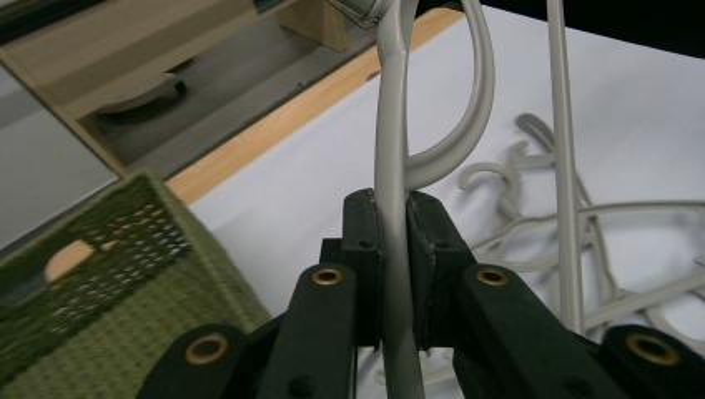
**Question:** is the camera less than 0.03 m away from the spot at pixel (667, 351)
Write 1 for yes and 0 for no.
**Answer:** 0

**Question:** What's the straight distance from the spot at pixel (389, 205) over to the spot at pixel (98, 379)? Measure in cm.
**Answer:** about 38.0 cm

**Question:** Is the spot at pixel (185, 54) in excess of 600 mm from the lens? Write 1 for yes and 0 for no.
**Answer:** 1

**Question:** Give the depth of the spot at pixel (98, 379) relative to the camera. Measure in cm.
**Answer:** about 33.3 cm

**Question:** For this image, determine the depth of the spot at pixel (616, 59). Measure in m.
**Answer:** about 0.497 m

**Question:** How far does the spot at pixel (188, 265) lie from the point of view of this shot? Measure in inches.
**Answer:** about 15.6 in

